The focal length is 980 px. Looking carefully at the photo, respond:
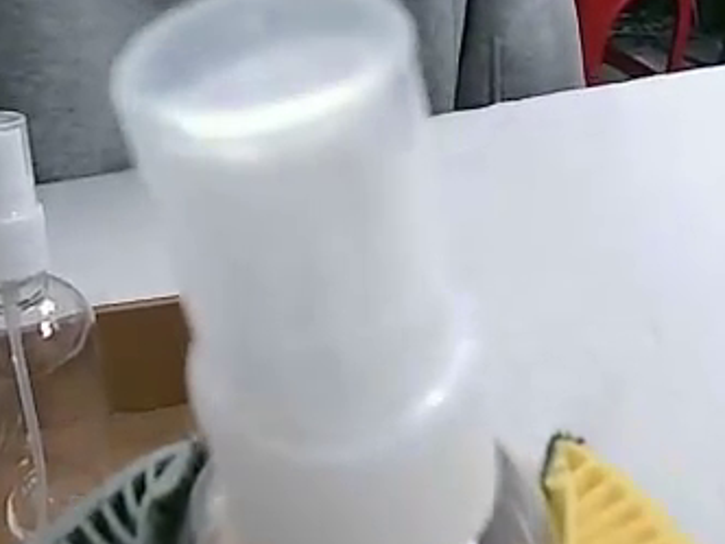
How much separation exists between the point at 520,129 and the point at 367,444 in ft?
1.482

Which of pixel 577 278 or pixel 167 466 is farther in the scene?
pixel 577 278

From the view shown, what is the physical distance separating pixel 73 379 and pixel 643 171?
310 mm

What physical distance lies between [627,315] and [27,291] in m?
0.245

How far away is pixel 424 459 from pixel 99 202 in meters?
0.422

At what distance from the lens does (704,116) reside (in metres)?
0.536

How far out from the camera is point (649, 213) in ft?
1.554

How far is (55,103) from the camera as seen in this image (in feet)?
1.678

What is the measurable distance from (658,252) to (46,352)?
27.6cm

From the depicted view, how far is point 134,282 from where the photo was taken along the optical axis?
1.454 feet

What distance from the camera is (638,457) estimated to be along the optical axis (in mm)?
358

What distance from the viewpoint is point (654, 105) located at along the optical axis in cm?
54.5

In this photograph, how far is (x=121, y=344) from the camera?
1.168 ft

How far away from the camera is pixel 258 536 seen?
0.325ft

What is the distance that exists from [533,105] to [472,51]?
54mm

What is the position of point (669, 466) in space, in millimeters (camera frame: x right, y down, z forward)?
(108, 69, 354)

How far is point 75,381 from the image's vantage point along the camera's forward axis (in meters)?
0.315

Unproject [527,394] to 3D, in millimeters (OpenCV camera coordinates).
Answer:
(63, 47, 379)

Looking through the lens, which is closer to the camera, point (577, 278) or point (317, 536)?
point (317, 536)

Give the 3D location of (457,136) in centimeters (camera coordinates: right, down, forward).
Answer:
(5.0, -7.1, 52.0)

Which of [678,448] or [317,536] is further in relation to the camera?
[678,448]
